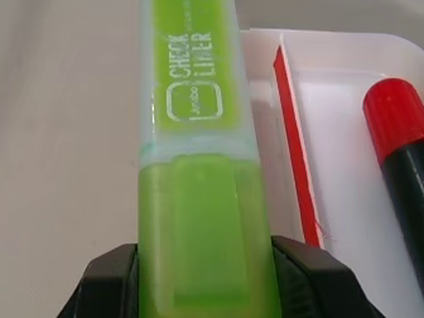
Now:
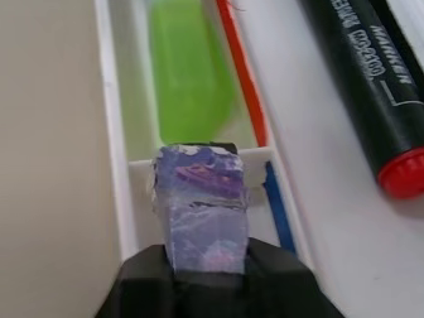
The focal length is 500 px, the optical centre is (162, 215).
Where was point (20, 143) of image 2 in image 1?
[25, 244]
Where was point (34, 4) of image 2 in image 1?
[74, 93]
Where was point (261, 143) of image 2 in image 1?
hidden
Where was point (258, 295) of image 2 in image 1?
on the gripper
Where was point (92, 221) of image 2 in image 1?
out of view
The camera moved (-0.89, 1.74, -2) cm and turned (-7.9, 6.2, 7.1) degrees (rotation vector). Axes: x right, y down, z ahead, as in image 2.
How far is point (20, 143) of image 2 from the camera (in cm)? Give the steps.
Match in image 1: (25, 244)
Lens distortion: small
Without the rotation = (25, 244) rotated by (7.9, -6.2, -7.1) degrees = (-34, 196)
Shift in x = -34 - 20 = -54 px
Pixels from centre = -34 - 162 = -196 px
Depth = (focal length × move right - pixels from centre × move ahead) / shift = (500 × (-0.89) - (-196) × (-2)) / (-54) = (-445 - 392) / (-54) = -837 / (-54) = 15.5 cm
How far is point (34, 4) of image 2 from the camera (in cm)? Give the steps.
Match in image 1: (74, 93)
Lens distortion: small
Without the rotation = (74, 93) rotated by (7.9, -6.2, -7.1) degrees = (-8, 29)
Shift in x = -8 - 34 = -42 px
Pixels from centre = -8 - 162 = -170 px
Depth = (focal length × move right - pixels from centre × move ahead) / shift = (500 × (-0.89) - (-170) × (-2)) / (-42) = (-445 - 340) / (-42) = -785 / (-42) = 18.7 cm
